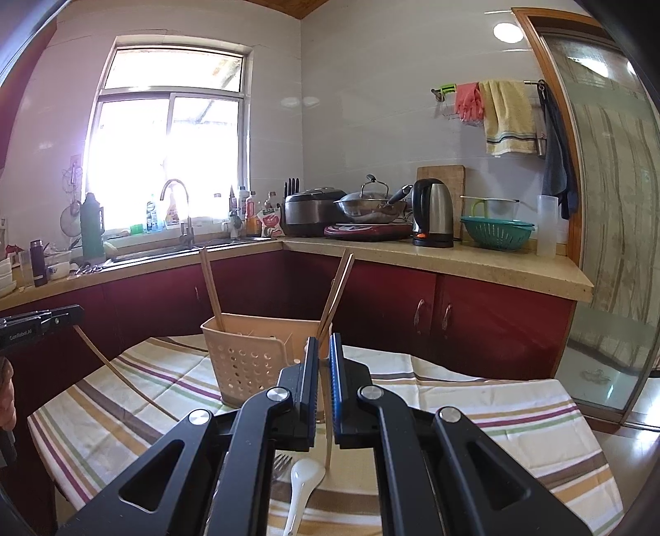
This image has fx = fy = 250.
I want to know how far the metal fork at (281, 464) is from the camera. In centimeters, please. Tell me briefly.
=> The metal fork at (281, 464) has a depth from the camera of 25.9 centimeters.
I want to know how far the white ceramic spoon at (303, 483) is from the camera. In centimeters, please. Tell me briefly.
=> The white ceramic spoon at (303, 483) has a depth from the camera of 21.7 centimeters.
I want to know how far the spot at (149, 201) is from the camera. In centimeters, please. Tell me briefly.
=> The spot at (149, 201) has a depth from the camera of 114.0 centimeters.
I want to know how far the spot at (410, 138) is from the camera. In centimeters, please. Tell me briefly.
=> The spot at (410, 138) has a depth from the camera of 111.4 centimeters.
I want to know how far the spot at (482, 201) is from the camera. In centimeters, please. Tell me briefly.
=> The spot at (482, 201) has a depth from the camera of 77.3 centimeters.
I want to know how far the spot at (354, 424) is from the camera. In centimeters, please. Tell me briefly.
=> The spot at (354, 424) has a depth from the camera of 7.0 centimeters.
